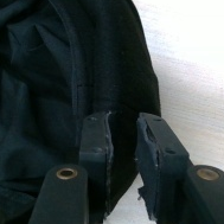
> Is the point at x=222, y=139 more than 0.09 m from where the picture was taken? Write 1 for yes and 0 for no.
1
> Is the point at x=77, y=189 more than 0.03 m from where the picture was taken? Write 1 for yes and 0 for no.
1
> Is the point at x=222, y=107 more than 0.1 m from where the picture was taken? Write 1 for yes and 0 for no.
1
